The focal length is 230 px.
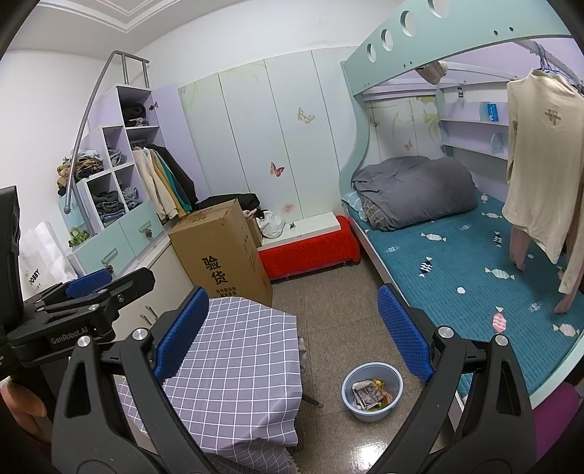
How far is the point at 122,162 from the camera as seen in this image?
1137mm

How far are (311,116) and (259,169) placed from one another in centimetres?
62.3

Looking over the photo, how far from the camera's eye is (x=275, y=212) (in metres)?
1.999

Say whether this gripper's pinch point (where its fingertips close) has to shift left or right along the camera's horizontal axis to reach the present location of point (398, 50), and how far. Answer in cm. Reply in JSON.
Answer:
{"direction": "right", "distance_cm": 46.9}

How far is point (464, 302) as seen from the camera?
2.251 feet

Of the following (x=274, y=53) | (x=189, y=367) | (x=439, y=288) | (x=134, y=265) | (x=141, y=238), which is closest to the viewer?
(x=189, y=367)

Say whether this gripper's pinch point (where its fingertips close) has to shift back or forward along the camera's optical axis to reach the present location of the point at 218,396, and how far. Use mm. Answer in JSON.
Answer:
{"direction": "forward", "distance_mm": 258}

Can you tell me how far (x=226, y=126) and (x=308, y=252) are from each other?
1230 millimetres

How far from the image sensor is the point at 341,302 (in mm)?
1507

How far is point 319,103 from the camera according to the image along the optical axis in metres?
1.642

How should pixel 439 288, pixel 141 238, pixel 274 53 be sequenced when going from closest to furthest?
pixel 439 288 → pixel 141 238 → pixel 274 53

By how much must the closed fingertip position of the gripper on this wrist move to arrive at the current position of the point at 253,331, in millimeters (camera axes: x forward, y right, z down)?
(446, -117, 263)

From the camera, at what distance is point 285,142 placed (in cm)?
177.0

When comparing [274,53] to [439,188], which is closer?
[439,188]

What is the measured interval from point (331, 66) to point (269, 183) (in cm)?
115.2

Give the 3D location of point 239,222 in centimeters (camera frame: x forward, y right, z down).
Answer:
(146.1, -35.9, -1.6)

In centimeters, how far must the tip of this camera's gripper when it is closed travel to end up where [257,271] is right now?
147.7

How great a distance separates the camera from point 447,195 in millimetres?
1221

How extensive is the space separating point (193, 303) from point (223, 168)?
1.882 meters

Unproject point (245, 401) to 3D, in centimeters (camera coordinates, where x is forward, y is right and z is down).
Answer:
(37.1, -10.6, 38.7)

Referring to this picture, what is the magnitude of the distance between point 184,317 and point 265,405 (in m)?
0.431

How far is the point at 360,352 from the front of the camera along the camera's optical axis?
1.086 m

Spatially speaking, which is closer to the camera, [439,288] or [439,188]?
[439,288]

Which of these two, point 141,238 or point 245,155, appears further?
point 245,155

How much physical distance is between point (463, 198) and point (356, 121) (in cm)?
105.8

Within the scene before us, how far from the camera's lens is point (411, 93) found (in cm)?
156.2

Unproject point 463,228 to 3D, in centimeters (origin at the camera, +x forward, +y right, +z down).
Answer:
(112.1, 105.3, 2.6)
